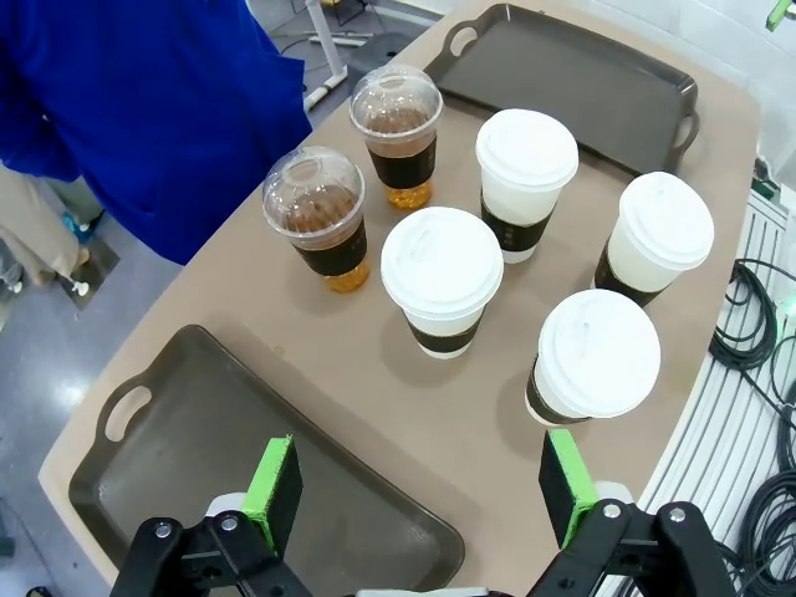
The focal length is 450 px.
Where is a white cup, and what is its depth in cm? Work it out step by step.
Location: (442, 266)
Edges: (398, 307), (498, 245)
Apparent span = √((498 − 398)² + (307 − 245)²) = 118 px
True span ≈ 8.5 cm
Depth = focal length × true span ÷ apparent span = 450 × 8.5 ÷ 118 = 32.4 cm
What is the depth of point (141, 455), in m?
0.448
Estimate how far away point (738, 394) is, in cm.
53.1
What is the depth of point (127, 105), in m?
0.456
